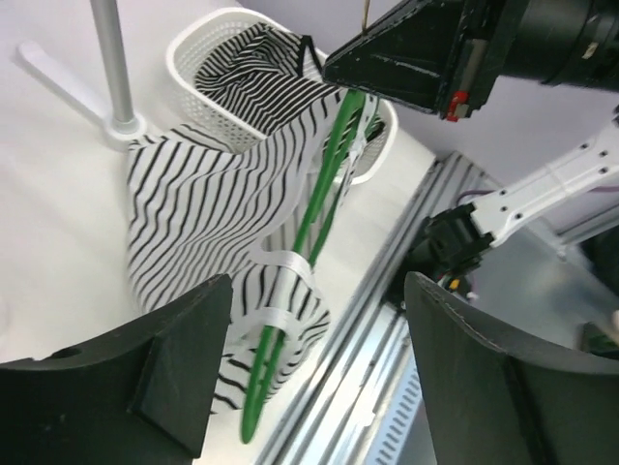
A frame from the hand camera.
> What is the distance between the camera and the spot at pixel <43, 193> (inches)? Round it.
18 in.
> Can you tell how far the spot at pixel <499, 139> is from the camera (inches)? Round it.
29 in.
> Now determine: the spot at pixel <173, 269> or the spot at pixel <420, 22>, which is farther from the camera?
The spot at pixel <173, 269>.
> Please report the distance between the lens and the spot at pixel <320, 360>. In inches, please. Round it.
20 in.
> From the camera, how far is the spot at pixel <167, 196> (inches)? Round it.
20 in.
